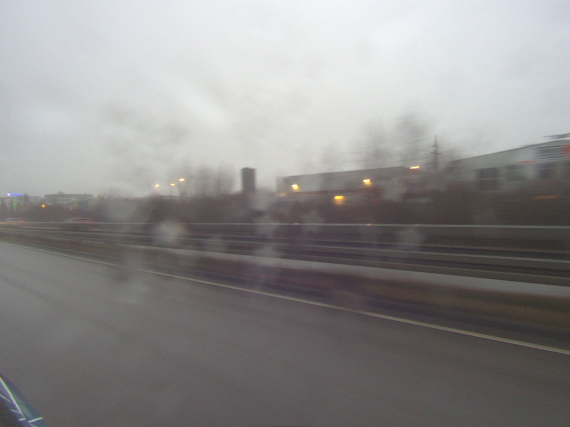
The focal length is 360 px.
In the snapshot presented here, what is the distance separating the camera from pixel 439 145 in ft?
78.7

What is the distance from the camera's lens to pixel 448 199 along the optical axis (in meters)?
20.7

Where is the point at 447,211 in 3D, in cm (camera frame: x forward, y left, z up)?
(1865, -858, 11)

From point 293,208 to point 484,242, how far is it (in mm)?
23435

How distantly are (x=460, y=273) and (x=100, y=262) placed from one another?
10.8 m

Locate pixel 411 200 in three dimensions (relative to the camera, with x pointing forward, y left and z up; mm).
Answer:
(20095, -7188, 735)

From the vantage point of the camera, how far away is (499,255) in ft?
17.3

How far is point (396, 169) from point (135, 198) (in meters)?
36.3

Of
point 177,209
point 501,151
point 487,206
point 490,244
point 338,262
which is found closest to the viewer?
point 490,244

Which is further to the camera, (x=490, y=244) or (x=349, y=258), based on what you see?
(x=349, y=258)

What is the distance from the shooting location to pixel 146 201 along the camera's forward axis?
49734mm

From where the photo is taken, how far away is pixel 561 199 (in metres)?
16.3

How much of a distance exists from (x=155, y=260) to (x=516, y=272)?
948 cm

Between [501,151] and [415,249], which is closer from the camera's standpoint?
[415,249]

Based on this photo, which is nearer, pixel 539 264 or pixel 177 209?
pixel 539 264

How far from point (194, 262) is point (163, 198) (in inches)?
1261

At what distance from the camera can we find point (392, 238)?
21.2 feet

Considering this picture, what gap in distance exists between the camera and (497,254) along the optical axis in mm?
5219

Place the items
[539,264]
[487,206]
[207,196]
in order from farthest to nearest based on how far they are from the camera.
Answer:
[207,196], [487,206], [539,264]

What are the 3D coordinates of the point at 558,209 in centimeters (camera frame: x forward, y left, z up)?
(1566, -1212, 18)

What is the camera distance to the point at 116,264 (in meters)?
11.5

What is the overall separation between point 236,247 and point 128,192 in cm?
4415

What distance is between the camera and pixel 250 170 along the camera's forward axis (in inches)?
2735
